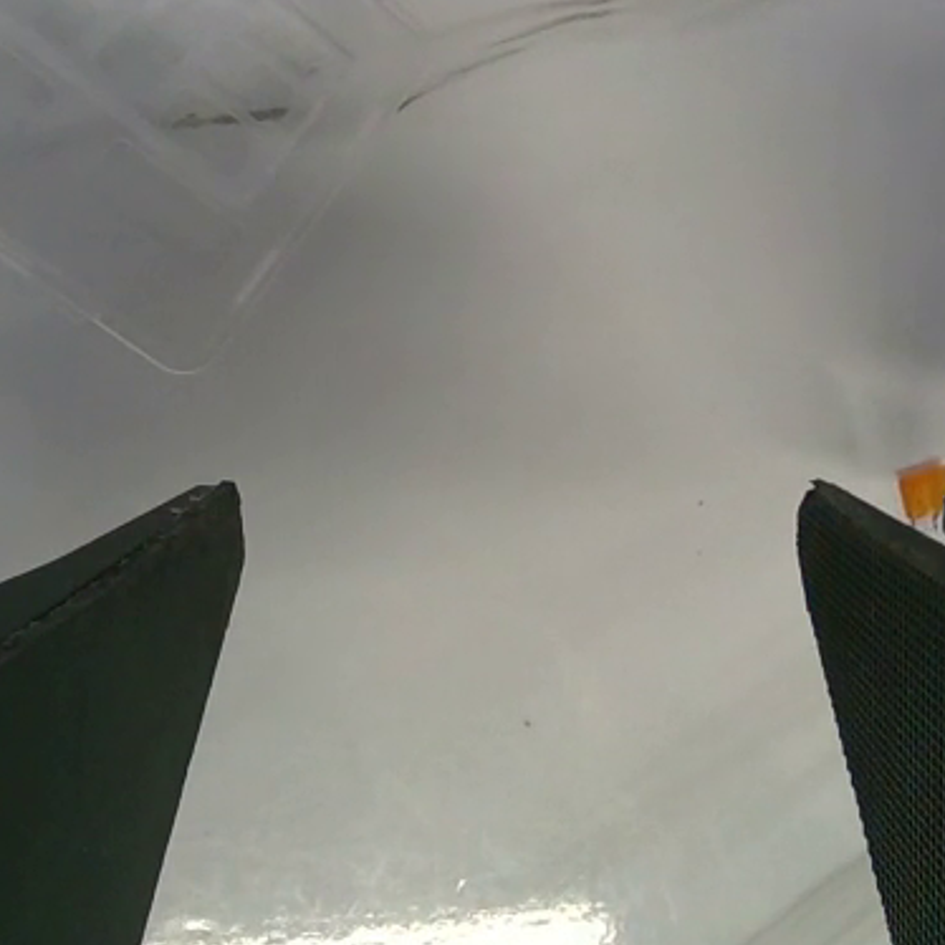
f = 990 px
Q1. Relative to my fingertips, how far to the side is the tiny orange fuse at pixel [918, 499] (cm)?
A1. 12.2 cm to the right, roughly.

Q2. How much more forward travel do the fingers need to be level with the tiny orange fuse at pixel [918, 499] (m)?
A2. 0.073 m forward.

